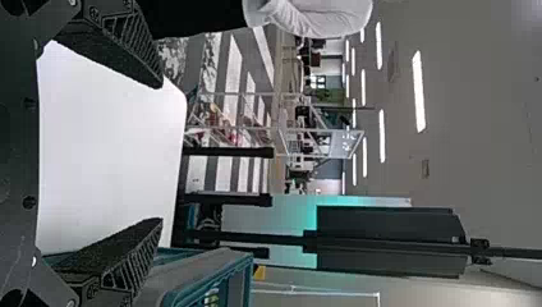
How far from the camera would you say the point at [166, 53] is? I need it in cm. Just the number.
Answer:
220.9
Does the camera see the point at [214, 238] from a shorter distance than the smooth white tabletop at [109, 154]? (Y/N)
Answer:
N
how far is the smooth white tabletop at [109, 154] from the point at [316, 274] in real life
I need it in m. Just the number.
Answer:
1.913
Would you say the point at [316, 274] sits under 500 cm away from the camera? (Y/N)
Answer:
Y
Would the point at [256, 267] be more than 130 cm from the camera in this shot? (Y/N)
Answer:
Y
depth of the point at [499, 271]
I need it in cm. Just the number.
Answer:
227.7
